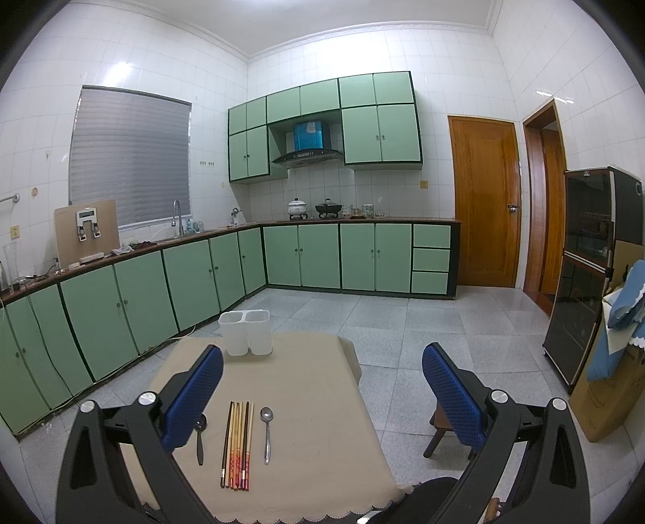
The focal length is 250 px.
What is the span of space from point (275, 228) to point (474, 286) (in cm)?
245.8

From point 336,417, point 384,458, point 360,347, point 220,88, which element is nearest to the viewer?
point 384,458

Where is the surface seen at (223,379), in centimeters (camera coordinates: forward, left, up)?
(59.6, 27.0, -28.6)

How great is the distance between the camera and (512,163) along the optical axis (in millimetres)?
2027

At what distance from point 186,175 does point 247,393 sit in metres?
2.56

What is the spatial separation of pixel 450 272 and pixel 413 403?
1.52 m

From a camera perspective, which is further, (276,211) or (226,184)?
(276,211)

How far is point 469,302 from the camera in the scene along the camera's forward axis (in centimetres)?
216.0

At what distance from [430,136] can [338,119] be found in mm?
1085

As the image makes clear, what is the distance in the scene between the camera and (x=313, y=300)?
2531 millimetres

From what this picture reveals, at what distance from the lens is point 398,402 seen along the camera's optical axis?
3.566 feet

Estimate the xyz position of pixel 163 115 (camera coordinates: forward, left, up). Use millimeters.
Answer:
(1784, 1658, 1668)

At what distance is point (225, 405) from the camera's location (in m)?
0.50

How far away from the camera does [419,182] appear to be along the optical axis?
2.54 meters

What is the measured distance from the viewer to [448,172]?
7.801 ft

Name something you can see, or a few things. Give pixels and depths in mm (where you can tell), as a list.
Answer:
- white two-compartment utensil holder [244,331]: 682 mm
- dark cabinet [584,274]
- beige cloth [307,383]: 588 mm
- black spoon [198,437]: 389 mm
- cardboard box [604,399]
- silver spoon [266,427]: 443 mm

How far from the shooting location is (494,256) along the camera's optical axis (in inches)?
95.52

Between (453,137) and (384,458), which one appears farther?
(453,137)
